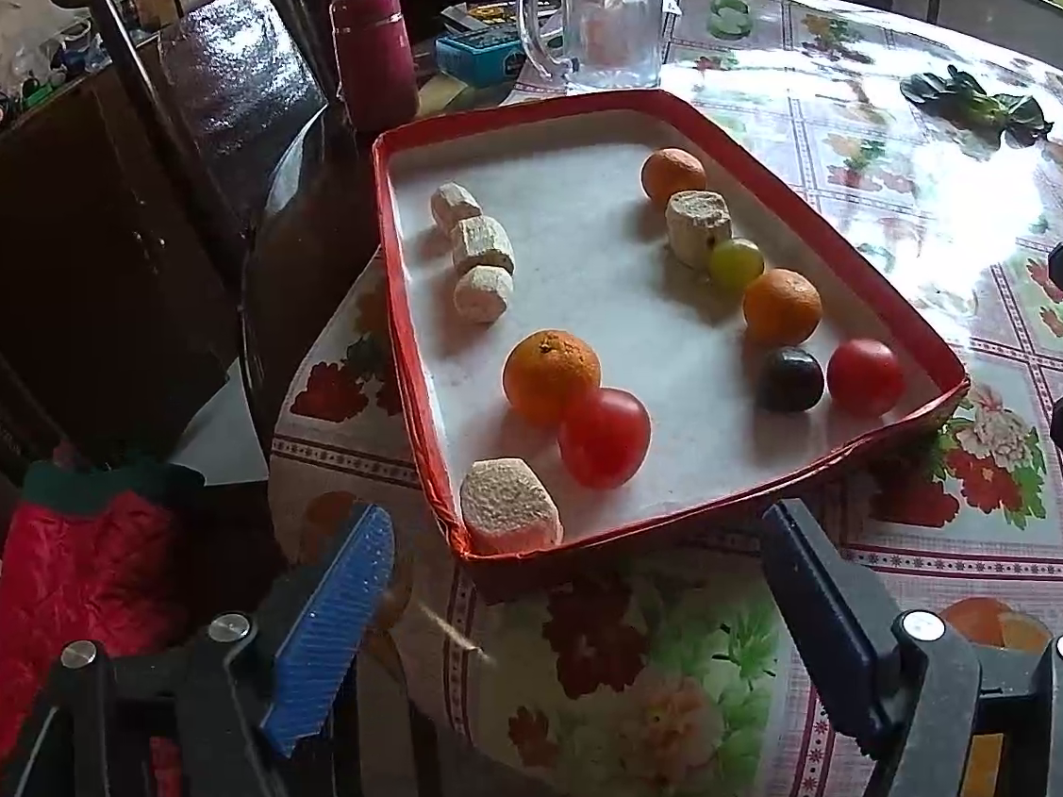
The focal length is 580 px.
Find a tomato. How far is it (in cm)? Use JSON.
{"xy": [606, 430], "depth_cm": 18.7}
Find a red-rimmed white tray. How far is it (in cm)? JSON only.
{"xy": [554, 170], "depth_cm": 35.5}
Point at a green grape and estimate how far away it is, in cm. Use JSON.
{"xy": [737, 263], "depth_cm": 25.8}
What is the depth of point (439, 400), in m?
0.231
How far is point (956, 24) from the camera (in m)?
1.229
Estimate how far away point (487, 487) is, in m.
0.169
